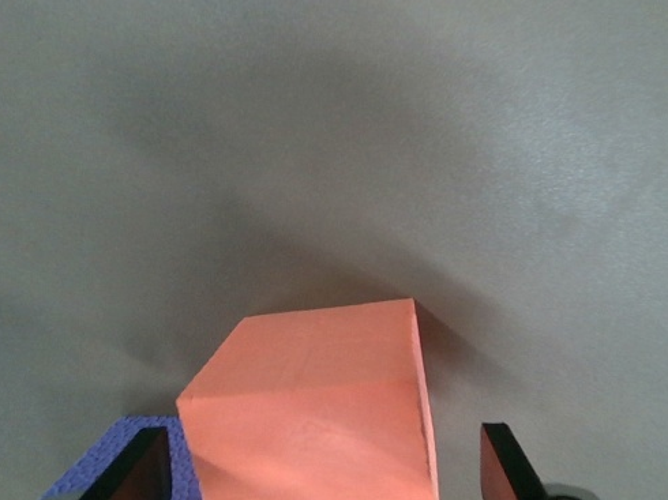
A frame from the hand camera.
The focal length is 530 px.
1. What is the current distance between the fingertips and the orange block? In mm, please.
The separation between the fingertips and the orange block measures 33 millimeters.
